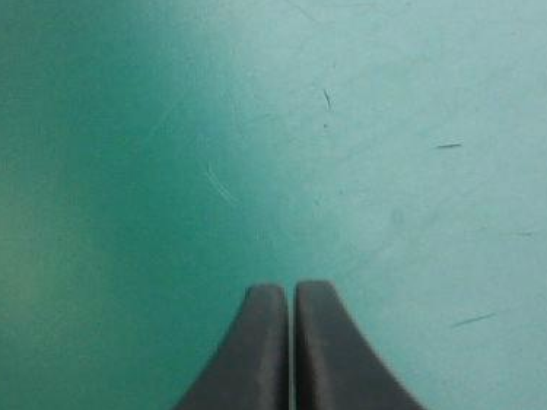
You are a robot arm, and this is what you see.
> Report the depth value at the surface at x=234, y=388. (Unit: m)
0.086 metres
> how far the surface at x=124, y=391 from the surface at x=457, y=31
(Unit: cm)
18.6 centimetres
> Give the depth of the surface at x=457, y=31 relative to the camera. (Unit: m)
0.286 metres
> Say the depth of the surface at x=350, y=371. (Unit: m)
0.089 metres
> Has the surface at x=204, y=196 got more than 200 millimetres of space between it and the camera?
yes
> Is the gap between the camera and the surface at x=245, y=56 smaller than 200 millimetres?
no
